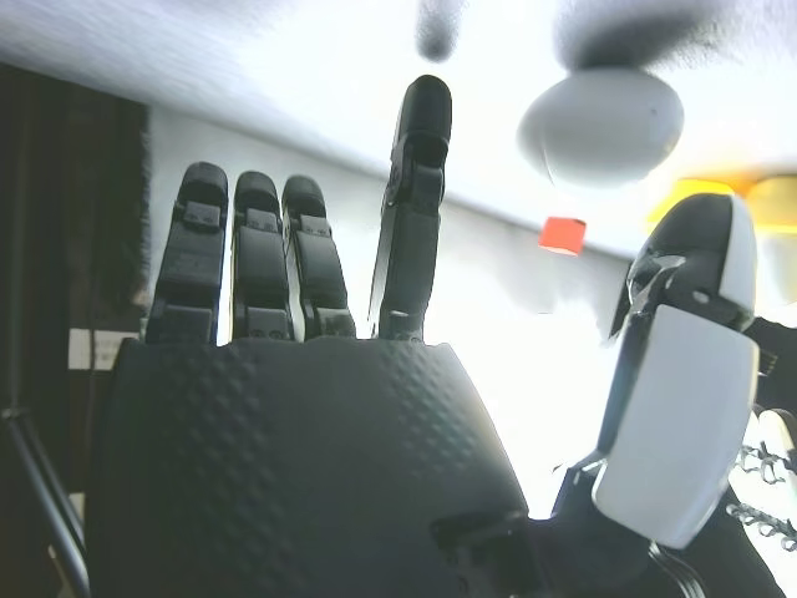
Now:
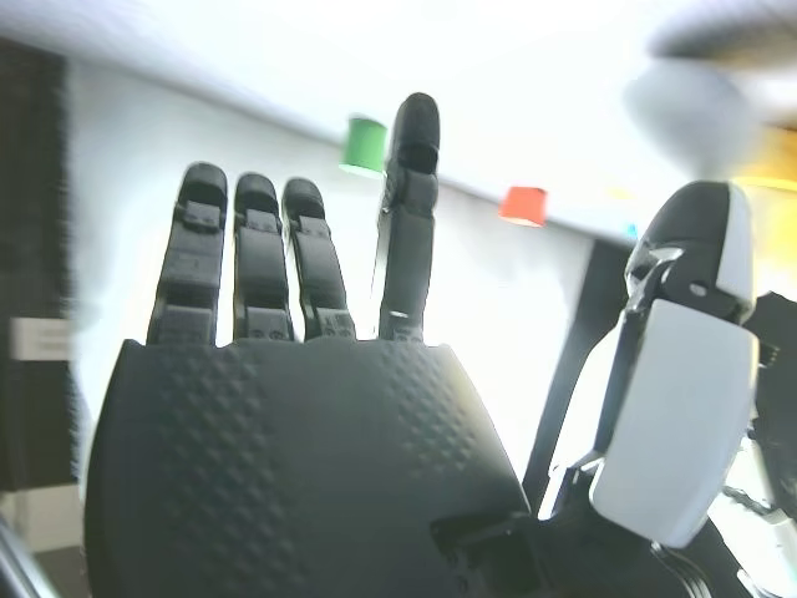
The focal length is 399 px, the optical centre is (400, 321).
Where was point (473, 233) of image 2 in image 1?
[511, 260]
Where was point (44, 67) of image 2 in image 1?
[132, 114]
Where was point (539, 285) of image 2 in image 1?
[576, 311]
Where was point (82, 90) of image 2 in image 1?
[165, 134]
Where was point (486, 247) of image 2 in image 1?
[523, 273]
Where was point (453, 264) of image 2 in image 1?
[492, 290]
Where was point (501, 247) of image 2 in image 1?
[538, 273]
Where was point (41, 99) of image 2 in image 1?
[128, 141]
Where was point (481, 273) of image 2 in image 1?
[518, 298]
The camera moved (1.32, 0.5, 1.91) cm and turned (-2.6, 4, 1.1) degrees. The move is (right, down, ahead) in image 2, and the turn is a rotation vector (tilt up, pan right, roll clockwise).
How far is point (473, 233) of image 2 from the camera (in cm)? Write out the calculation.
Match in image 1: (511, 260)
Lens distortion: small
Corrected for the turn = (511, 260) rotated by (2.6, -4, -1.1) degrees = (481, 241)
Parallax in x = 481 - 473 = 8 px, too small to triangulate
Depth by eye: about 46.6 cm
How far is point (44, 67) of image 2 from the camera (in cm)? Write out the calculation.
Match in image 1: (132, 114)
Lens distortion: too large to triangulate
Depth by eye: about 24.5 cm
